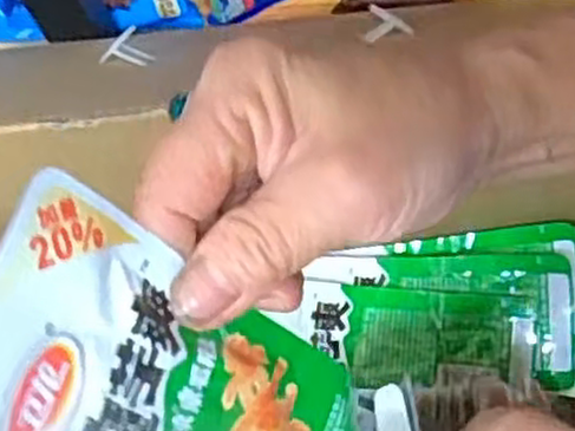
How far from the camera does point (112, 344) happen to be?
215mm

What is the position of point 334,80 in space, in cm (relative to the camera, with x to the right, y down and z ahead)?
(1.3, -3.5, 22.6)

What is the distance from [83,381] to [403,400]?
0.137 m

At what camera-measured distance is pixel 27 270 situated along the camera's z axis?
19.9 centimetres

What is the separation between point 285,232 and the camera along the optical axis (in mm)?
226

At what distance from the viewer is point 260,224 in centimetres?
22.8

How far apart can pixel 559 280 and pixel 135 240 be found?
0.907 ft

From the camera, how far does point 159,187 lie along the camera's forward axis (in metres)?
0.228

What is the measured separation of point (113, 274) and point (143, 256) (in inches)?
0.41

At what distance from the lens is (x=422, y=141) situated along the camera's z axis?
0.229 meters

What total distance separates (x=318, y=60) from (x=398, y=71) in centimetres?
2.1

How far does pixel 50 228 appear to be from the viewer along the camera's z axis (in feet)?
0.666

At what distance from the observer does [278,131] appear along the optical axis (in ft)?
0.755

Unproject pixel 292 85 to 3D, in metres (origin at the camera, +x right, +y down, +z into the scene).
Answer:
(0.002, -0.033, 0.228)

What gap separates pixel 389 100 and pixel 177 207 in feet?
0.199

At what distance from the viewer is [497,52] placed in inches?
9.84

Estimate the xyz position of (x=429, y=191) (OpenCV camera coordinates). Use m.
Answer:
(0.039, -0.006, 0.231)
